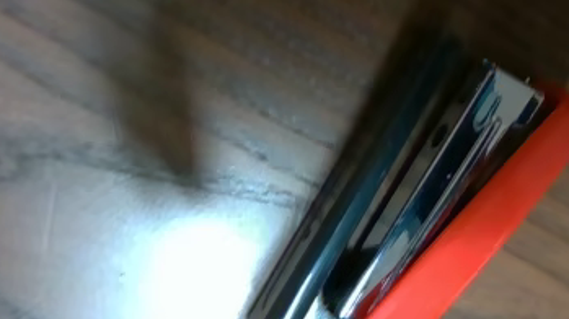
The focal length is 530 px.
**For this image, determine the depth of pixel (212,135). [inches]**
About 4.9 in from the camera.

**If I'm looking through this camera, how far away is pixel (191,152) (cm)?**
I'd say 12.5 cm.

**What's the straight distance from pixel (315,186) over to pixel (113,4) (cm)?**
~5.7 cm

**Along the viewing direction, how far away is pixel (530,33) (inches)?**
About 4.4 in.

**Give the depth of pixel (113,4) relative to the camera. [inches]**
4.5 in, roughly.

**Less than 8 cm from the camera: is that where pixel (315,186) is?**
no

